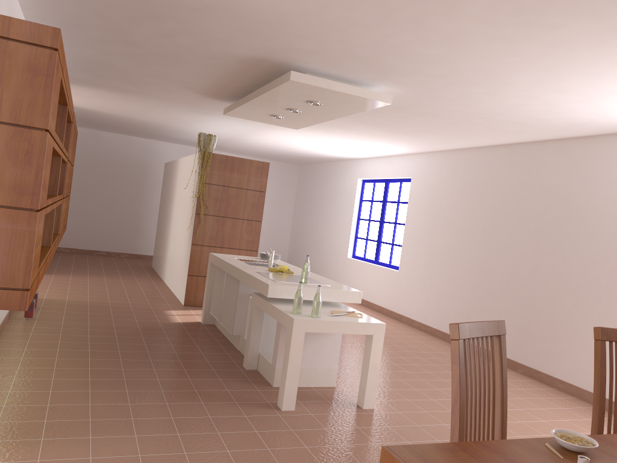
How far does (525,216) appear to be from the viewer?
5.89 m

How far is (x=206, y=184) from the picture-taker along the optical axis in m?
6.82

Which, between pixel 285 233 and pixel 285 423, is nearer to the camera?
pixel 285 423

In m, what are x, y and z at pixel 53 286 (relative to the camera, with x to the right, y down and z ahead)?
(-3.36, 0.72, 7.05)

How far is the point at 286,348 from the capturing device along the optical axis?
12.3ft

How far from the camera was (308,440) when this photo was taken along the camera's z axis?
326 centimetres

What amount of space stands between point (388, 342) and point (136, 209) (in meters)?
6.77

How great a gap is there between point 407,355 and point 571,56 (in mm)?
3598

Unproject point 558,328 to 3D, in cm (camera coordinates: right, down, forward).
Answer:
(249, 97, 533)

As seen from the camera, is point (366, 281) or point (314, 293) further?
point (366, 281)

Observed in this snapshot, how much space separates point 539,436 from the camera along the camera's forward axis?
386 centimetres

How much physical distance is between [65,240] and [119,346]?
22.1ft

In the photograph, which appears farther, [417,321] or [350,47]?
[417,321]

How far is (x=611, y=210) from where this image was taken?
494 centimetres

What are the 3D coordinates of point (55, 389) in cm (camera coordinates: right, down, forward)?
(-168, 105, 353)

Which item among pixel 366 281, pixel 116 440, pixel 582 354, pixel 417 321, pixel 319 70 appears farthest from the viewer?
pixel 366 281

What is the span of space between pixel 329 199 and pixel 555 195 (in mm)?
5526

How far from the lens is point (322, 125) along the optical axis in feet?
21.9

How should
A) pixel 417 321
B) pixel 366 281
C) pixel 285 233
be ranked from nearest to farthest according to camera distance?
pixel 417 321 < pixel 366 281 < pixel 285 233

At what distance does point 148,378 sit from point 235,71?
259cm

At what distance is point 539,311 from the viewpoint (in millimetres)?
5566

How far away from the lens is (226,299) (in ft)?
17.5

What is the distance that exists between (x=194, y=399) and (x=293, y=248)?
28.0ft
